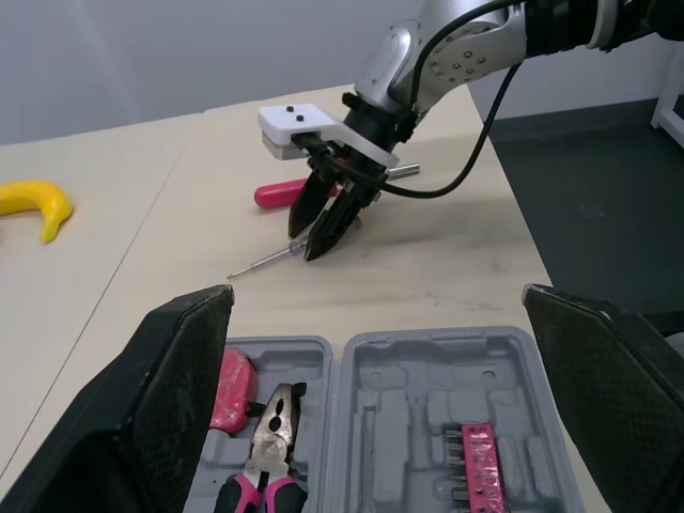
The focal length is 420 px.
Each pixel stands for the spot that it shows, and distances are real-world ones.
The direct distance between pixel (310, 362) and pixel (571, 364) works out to 0.217 metres.
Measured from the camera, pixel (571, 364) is 0.082 metres away.
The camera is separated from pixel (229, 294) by 0.101 metres.
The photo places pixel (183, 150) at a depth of 0.568 metres.
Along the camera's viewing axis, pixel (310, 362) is 0.282 metres out.
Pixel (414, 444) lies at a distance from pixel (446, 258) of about 0.155 metres.
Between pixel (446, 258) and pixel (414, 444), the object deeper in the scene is pixel (446, 258).
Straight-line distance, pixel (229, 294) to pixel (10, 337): 0.382 metres.
